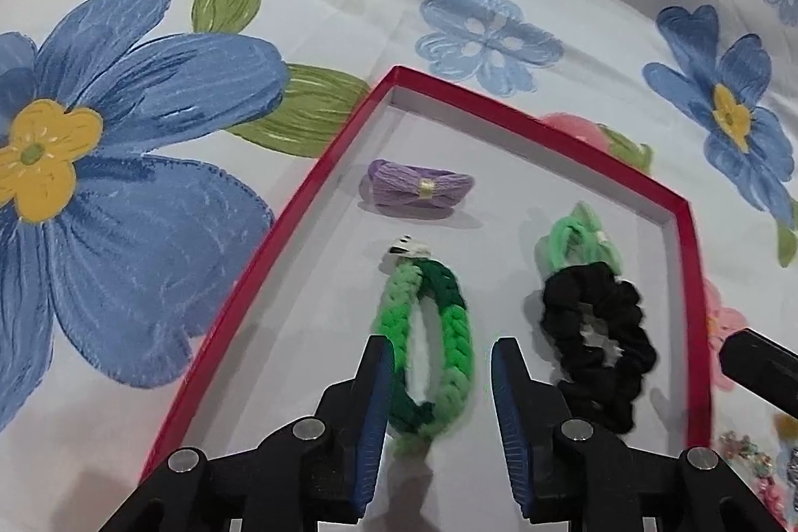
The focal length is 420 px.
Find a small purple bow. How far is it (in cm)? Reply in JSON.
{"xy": [398, 185], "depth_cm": 19.7}
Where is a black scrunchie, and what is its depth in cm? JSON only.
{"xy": [600, 393], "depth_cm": 16.7}
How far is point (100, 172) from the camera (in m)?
0.150
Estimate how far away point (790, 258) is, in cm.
31.4
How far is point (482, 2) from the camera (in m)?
0.290
